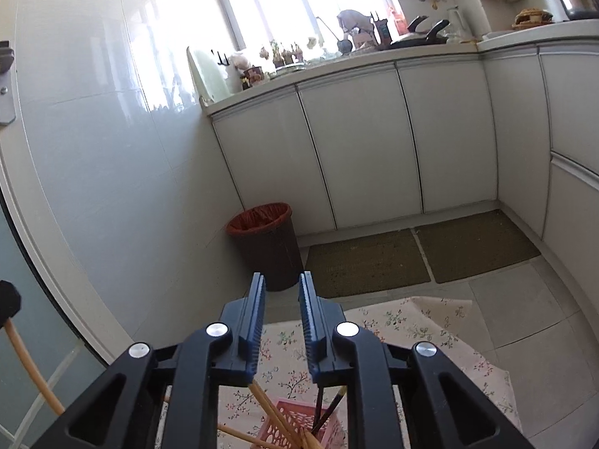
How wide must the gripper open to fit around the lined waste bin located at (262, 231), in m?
0.220 m.

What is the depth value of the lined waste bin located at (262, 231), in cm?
88.7 cm.

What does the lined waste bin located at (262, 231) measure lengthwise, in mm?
362 mm.

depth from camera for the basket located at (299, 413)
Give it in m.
0.236 m.

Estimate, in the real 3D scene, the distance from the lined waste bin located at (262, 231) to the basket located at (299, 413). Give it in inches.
26.9 in.

